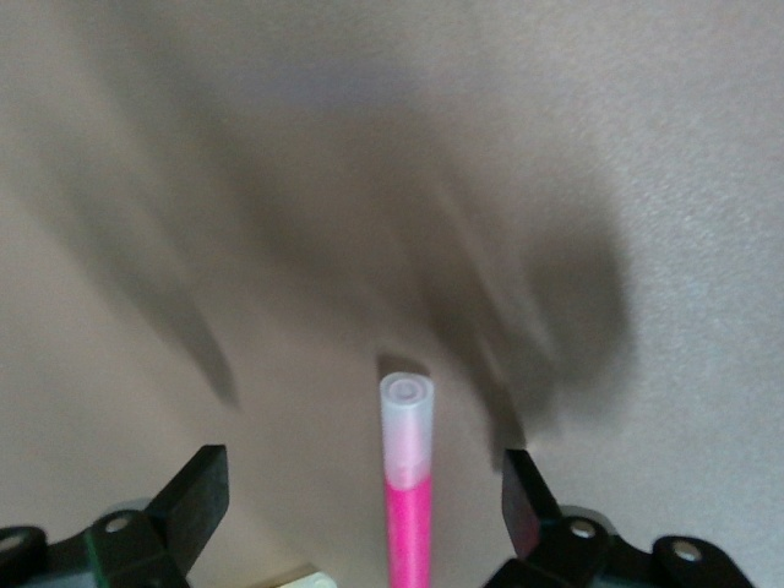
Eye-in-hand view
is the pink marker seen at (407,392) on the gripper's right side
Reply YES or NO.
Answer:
YES
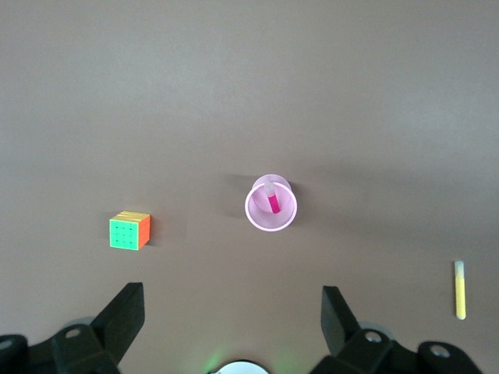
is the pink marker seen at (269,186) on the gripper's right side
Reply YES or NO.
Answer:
YES
